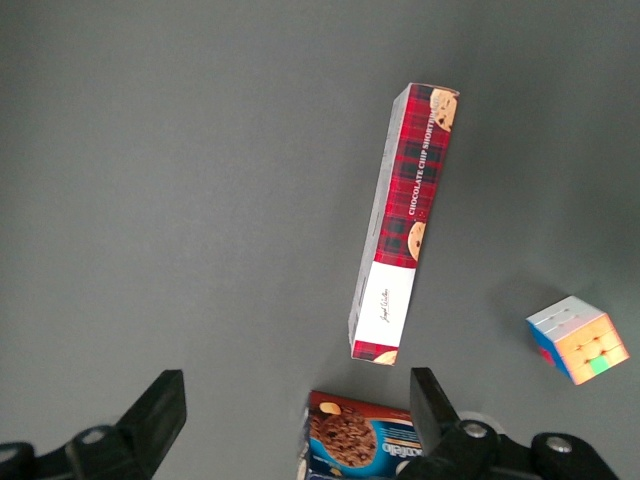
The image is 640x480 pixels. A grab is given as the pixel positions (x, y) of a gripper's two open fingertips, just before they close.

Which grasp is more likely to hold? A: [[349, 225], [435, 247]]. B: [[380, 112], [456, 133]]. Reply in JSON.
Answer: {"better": "A", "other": "off_balance"}

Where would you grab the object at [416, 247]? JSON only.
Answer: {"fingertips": [[362, 223], [426, 234]]}

